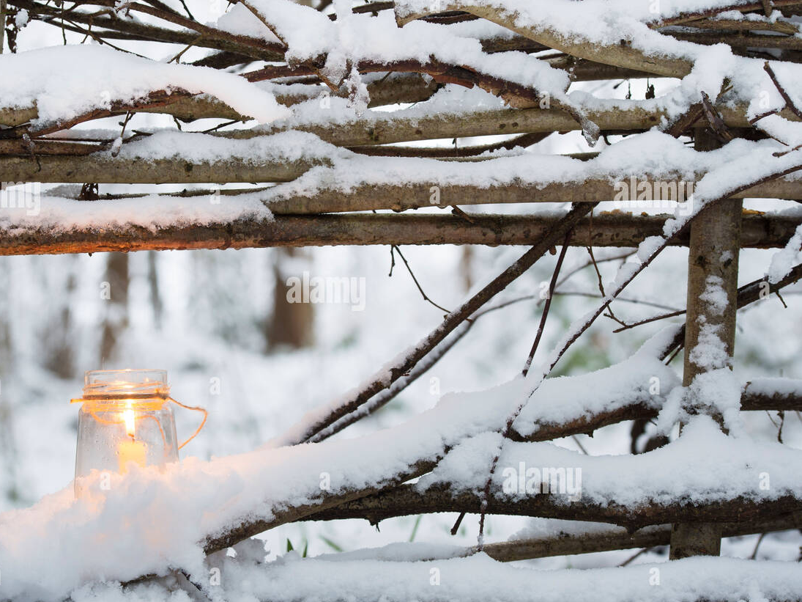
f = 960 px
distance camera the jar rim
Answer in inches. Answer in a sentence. The depth is 32.3 inches.
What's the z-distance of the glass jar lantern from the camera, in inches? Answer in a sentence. The depth is 32.4 inches.
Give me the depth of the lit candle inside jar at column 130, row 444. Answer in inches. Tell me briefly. 32.5 inches, roughly.
